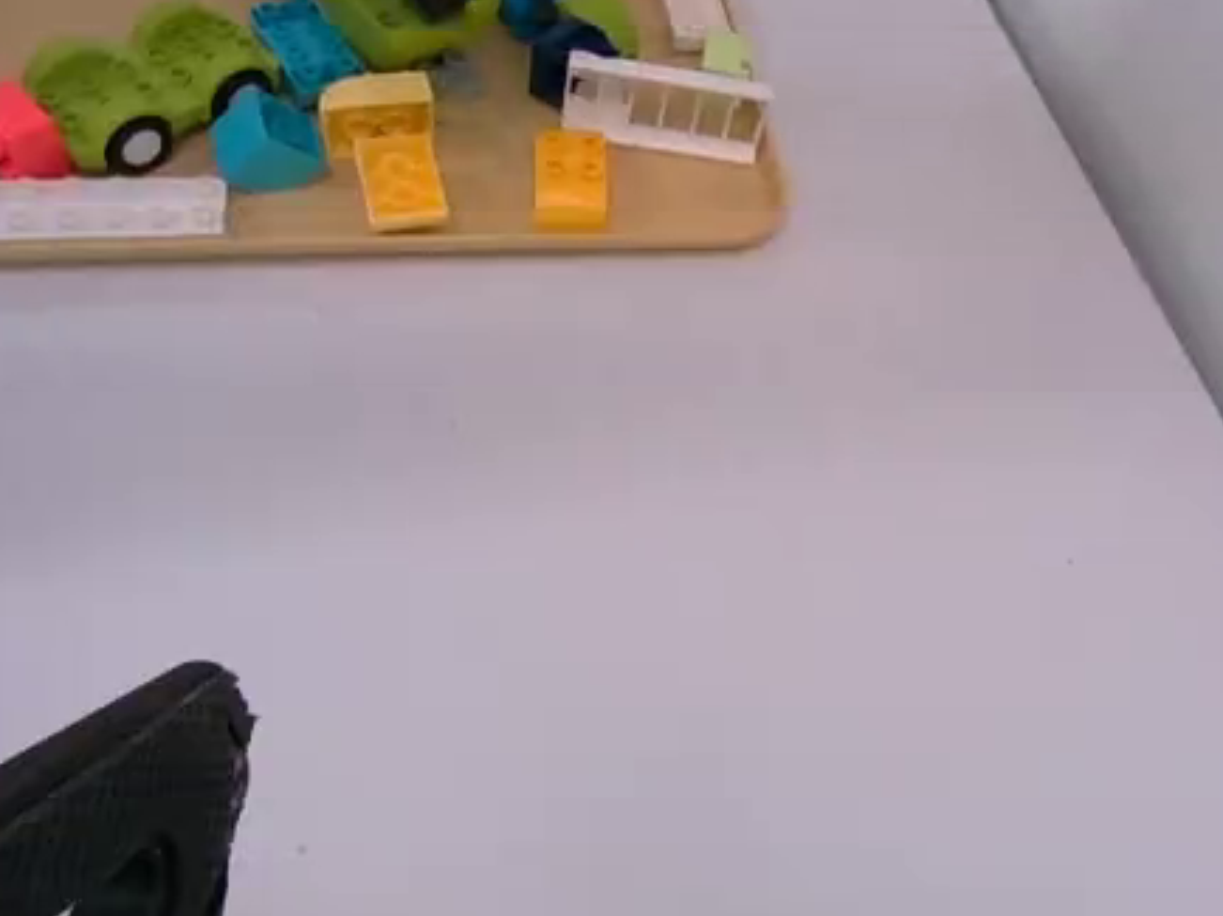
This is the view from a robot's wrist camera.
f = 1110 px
The yellow block seen at (573, 159) — how wide is it in reality?
Answer: Around 31 mm across.
What is the distance between the camera and the yellow block seen at (573, 159)?
Answer: 501 mm or so.
